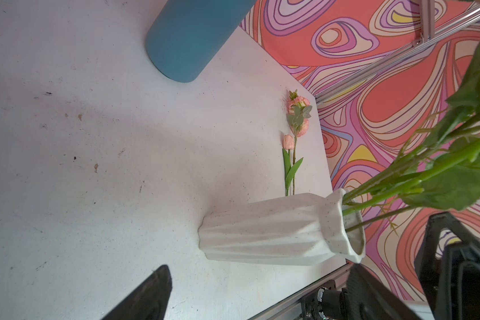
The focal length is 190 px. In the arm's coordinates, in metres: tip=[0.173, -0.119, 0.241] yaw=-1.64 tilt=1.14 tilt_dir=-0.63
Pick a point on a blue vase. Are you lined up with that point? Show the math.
Blue vase: at (191, 38)
Where the gripper would land, going straight down: (118, 264)
Gap right in the image ≈ -0.003 m
Gap up in the image ≈ 0.291 m
Image right, in the arm's axes = (cos(yaw), sin(yaw)) = (cos(-1.64), sin(-1.64)) = (-0.069, -0.998)
Image up, in the arm's axes = (-sin(yaw), cos(yaw)) = (0.998, -0.069)
Move = gap right × image right + gap up × image up = -0.003 × (-0.069, -0.998) + 0.291 × (0.998, -0.069) = (0.291, -0.017) m
Goal = tip + move = (0.173, -0.119) + (0.291, -0.017) = (0.464, -0.136) m
Distance to move = √(0.291² + (-0.017)²) = 0.291 m
Lined up (within 0.02 m)? 0.291 ≥ 0.02, so no
